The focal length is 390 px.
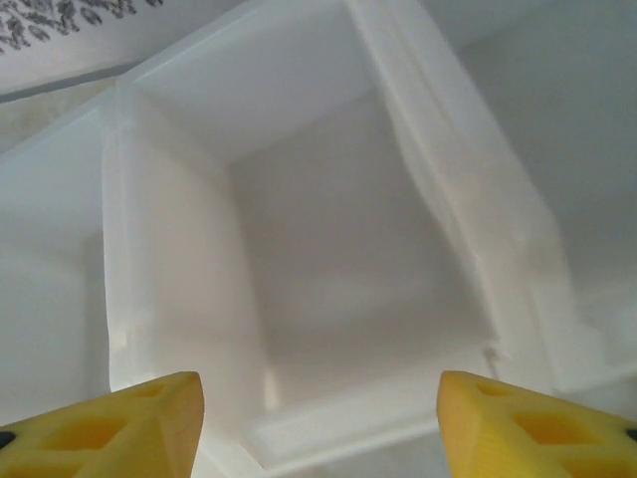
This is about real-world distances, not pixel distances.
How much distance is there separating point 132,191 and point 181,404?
11.0 centimetres

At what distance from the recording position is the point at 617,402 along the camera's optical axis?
0.467 ft

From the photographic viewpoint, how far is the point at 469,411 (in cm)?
7.6

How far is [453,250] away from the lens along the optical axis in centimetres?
17.8

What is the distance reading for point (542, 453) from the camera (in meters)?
0.06

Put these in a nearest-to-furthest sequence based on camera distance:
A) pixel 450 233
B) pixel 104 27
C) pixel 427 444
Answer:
pixel 427 444 → pixel 450 233 → pixel 104 27

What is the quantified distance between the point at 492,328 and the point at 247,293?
4.74 inches

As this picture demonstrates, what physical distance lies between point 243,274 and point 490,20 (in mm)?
188

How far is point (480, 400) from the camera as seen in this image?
7.4cm

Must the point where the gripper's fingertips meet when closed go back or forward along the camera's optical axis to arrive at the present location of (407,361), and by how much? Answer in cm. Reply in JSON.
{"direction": "forward", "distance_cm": 7.7}

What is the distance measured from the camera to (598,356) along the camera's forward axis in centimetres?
11.3

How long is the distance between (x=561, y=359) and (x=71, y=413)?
12.8 cm

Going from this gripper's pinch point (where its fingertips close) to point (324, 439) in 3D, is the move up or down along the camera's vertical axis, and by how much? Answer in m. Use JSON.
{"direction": "down", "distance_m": 0.033}

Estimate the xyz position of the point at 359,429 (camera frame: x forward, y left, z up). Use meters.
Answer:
(0.138, -0.015, -0.066)

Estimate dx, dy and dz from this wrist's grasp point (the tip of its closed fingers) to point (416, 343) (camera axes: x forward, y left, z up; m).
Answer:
(0.078, -0.042, -0.009)

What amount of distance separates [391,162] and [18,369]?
22.5 centimetres

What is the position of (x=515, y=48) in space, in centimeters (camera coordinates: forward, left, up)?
(20.0, -10.2, 10.1)

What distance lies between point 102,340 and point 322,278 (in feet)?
0.47

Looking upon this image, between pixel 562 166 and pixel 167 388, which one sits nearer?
pixel 167 388

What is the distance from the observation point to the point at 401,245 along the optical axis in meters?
0.19

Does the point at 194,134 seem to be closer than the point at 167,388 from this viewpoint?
No

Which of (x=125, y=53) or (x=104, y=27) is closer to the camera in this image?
(x=104, y=27)

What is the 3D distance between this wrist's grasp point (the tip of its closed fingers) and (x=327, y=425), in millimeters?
53

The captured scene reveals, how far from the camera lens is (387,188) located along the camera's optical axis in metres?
0.20

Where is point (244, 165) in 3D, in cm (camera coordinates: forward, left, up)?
(23.5, 4.5, 4.6)

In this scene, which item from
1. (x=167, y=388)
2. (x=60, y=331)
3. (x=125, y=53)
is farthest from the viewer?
(x=125, y=53)

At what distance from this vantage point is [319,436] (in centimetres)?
13.5
